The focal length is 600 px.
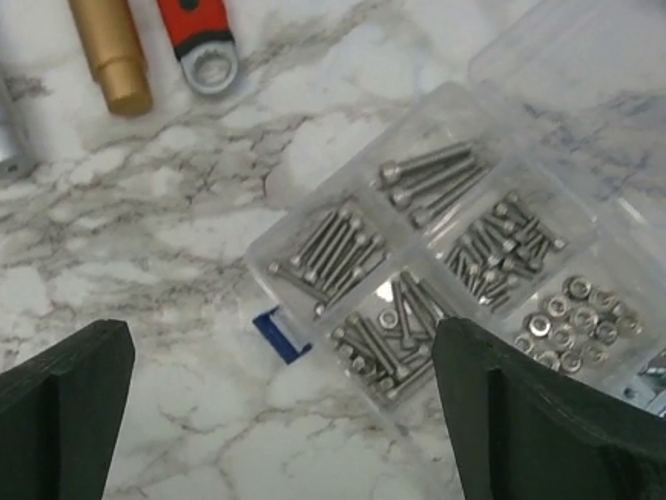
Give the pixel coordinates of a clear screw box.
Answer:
(502, 261)

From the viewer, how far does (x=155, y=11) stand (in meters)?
0.344

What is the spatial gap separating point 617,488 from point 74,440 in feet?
0.299

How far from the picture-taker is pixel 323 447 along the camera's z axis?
0.296m

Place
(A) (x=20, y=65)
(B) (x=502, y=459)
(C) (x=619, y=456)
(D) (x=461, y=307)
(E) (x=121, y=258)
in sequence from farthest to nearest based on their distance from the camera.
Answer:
(A) (x=20, y=65) → (E) (x=121, y=258) → (D) (x=461, y=307) → (B) (x=502, y=459) → (C) (x=619, y=456)

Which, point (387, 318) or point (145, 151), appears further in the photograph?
point (145, 151)

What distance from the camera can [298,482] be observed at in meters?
0.294

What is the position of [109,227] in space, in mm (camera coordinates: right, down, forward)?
(-121, -12, 322)

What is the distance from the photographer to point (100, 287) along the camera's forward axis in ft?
1.035

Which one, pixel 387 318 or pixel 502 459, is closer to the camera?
pixel 502 459

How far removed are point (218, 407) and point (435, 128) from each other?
184 mm

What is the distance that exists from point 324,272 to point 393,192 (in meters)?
0.054

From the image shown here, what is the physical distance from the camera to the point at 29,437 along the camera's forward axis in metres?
0.093

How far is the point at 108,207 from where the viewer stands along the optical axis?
32.4 cm

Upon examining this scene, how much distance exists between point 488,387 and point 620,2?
1.004ft

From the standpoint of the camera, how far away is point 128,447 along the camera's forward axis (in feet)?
0.983

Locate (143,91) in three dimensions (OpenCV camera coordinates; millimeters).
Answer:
(-100, -84, 314)

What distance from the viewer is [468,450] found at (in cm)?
12.2
